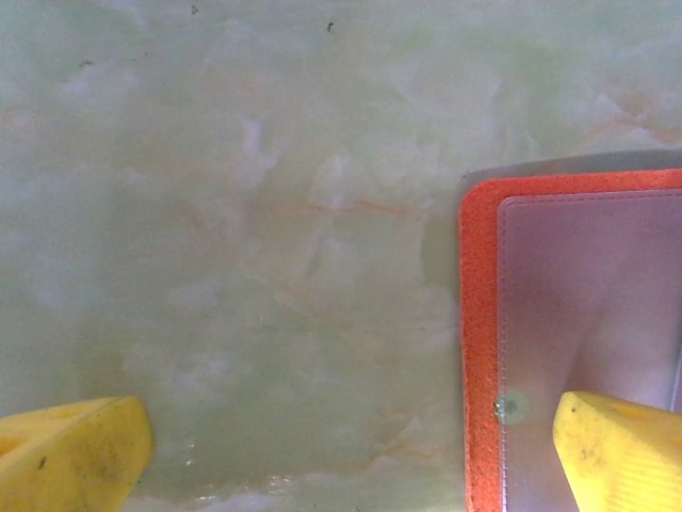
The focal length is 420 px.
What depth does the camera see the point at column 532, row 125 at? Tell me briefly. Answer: About 0.095 m from the camera.
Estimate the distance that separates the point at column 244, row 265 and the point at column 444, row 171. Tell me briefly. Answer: Somewhere around 0.049 m.
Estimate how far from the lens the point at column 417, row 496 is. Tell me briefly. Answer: Somewhere near 0.098 m.
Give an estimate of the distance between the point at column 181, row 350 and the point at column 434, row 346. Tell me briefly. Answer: The distance is about 0.057 m.
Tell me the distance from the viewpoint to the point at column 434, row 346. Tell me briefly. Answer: Close to 0.096 m.
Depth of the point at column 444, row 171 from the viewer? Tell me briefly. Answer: It's roughly 0.094 m from the lens.
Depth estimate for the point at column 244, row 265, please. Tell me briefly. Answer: The camera is 0.091 m from the point at column 244, row 265.
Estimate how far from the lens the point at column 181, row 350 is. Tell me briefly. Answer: Maybe 0.091 m.
